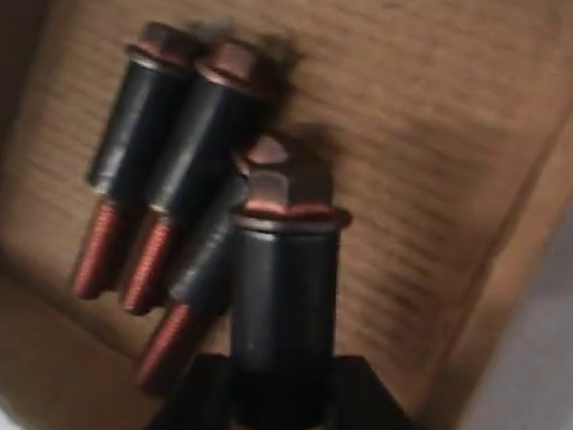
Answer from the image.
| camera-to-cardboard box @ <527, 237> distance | 4.1 inches |
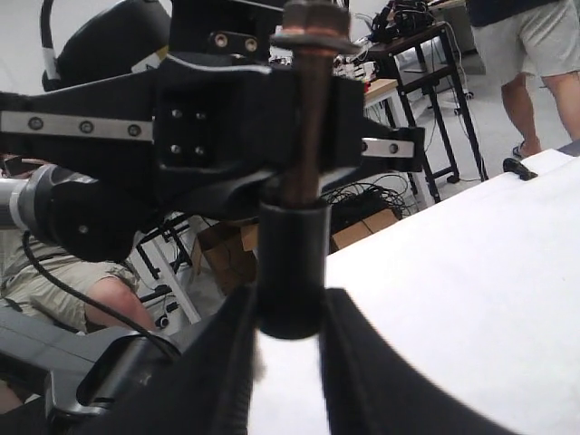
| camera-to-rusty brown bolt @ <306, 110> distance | 3.8 inches |
